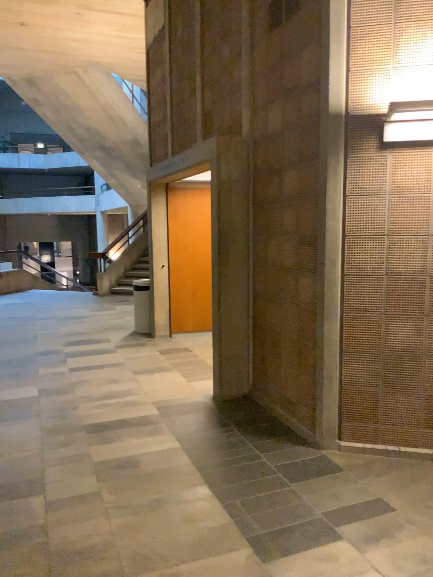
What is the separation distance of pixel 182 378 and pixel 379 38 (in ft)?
11.1

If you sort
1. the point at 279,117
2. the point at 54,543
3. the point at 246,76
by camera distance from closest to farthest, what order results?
the point at 54,543, the point at 279,117, the point at 246,76

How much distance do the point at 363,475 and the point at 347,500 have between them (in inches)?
12.2

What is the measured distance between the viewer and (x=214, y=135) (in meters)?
4.60

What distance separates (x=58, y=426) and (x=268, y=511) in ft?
6.02

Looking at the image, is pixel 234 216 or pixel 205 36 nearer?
pixel 234 216

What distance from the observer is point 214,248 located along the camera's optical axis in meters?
4.14

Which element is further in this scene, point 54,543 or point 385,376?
point 385,376

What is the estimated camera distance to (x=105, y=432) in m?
3.52

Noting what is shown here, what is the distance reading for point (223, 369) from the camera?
4203 millimetres

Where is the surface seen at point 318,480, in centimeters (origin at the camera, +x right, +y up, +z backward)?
(61, -119, -287)

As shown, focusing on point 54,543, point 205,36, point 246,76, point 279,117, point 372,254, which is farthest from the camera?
point 205,36

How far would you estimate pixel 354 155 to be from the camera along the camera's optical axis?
3025 mm

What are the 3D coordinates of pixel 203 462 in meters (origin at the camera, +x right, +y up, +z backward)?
(-0.08, -1.16, -3.10)

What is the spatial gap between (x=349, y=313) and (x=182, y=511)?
5.21 feet

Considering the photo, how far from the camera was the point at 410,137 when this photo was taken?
290cm

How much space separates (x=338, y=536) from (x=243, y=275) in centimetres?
224

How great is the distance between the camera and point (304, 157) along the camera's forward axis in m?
3.28

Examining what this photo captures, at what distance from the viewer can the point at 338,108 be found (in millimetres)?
2982

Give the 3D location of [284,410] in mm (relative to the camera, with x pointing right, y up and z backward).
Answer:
(533, -995, -3721)

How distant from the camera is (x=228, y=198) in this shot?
4031 millimetres

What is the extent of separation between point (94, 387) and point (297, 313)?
7.00 feet

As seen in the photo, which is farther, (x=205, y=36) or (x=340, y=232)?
(x=205, y=36)
